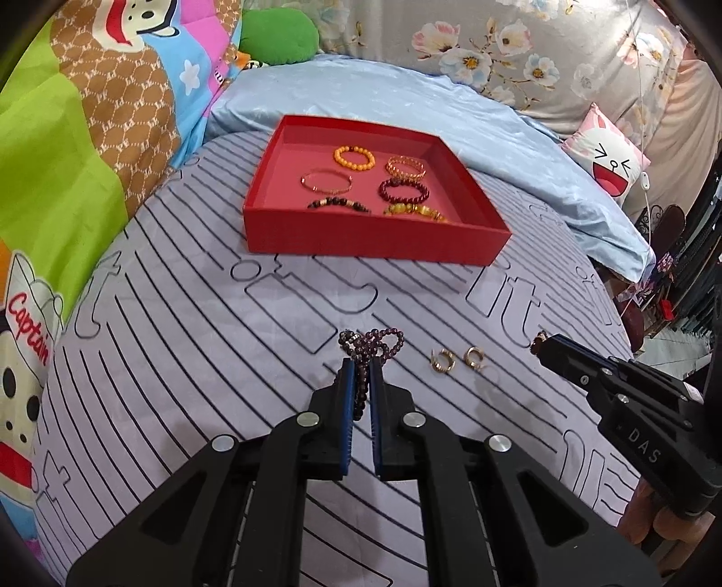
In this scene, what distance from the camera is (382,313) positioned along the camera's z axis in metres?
0.215

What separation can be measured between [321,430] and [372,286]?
0.161 m

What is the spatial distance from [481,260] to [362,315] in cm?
14.1

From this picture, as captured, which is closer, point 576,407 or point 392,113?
point 576,407

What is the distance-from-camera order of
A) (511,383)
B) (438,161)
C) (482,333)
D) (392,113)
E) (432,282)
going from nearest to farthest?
(511,383), (482,333), (432,282), (438,161), (392,113)

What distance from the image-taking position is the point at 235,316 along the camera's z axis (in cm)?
18.9

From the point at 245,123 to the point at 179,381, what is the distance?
1.369ft

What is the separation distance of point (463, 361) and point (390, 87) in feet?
2.432

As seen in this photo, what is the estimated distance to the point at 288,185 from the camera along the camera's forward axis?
0.293 meters

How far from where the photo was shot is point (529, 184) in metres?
0.435

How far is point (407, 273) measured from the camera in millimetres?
244

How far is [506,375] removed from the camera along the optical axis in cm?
20.2

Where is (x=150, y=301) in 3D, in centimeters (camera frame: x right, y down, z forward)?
(-16.9, 0.6, 17.7)

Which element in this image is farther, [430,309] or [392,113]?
[392,113]

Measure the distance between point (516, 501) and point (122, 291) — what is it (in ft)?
0.915

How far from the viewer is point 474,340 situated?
216 mm

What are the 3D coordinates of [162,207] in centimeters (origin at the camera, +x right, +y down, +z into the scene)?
(-21.9, -9.6, 23.9)

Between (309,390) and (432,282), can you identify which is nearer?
(309,390)

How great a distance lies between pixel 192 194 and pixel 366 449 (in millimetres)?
305

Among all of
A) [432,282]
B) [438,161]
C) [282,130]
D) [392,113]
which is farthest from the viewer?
[392,113]

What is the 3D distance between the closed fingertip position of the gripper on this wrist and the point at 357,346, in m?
0.011

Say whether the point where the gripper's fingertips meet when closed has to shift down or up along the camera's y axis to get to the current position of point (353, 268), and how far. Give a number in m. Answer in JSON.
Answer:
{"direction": "up", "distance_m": 0.056}

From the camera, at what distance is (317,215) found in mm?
199

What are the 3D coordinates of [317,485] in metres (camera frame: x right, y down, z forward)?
(-0.026, 0.113, 0.134)

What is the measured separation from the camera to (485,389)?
0.192m

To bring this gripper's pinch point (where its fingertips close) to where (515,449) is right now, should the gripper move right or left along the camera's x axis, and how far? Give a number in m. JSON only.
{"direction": "right", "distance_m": 0.044}

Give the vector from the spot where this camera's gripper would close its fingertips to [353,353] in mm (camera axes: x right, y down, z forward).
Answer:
(-3, -5, 5)
